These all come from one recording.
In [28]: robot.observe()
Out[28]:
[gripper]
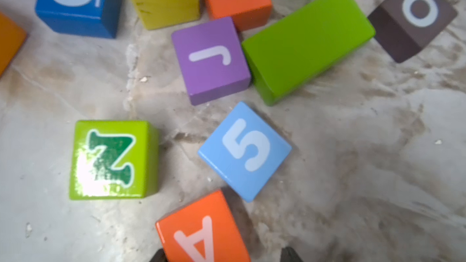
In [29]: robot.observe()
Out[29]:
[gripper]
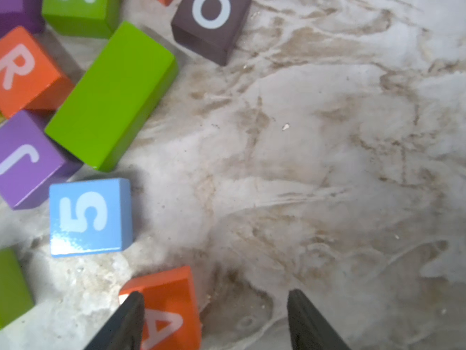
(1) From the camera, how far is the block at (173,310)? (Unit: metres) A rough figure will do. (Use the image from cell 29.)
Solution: Roughly 0.10 meters.
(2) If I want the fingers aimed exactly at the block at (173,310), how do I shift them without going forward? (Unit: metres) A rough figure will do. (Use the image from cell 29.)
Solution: Needs 0.02 meters to the left and 0.00 meters down to point at the block at (173,310).
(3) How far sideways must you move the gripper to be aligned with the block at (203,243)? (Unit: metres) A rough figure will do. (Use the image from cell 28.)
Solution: Just about 0.01 meters to the left.
